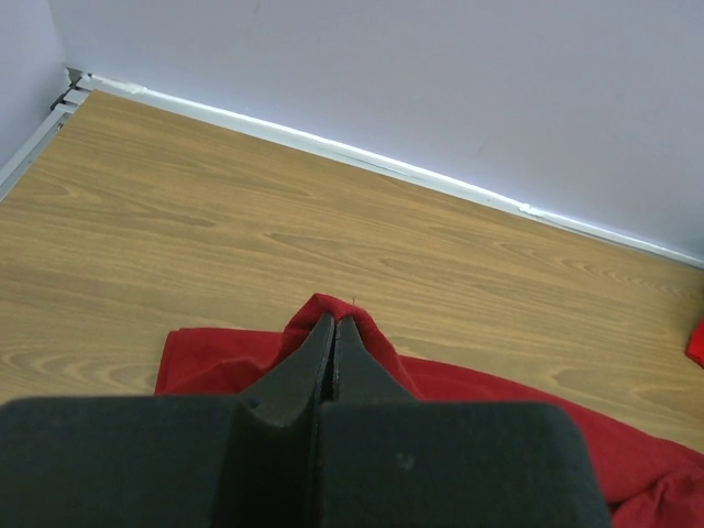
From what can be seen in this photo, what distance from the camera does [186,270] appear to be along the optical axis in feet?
1.280

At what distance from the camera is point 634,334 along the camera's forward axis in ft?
1.713

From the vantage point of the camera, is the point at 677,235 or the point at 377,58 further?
the point at 677,235

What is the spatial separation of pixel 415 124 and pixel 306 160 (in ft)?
0.468

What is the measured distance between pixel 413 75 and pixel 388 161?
11.7 centimetres

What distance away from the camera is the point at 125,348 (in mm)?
335

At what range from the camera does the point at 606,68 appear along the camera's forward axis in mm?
461

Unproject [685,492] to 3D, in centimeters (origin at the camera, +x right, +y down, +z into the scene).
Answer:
(28.7, 19.3, 37.0)

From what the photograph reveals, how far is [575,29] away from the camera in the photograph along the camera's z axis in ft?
1.424

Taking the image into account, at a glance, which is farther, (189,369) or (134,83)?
(134,83)

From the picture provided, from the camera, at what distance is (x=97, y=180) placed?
41.6cm

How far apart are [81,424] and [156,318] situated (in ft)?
1.168

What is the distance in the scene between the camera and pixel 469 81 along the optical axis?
0.486 meters

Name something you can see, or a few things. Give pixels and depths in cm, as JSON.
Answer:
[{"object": "cloth", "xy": [237, 358], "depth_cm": 34.8}]

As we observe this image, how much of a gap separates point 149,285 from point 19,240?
0.112m

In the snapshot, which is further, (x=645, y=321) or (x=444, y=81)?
(x=645, y=321)

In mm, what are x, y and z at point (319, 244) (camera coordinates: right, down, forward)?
(-37, -26, 454)

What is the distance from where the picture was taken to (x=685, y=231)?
2.071 feet
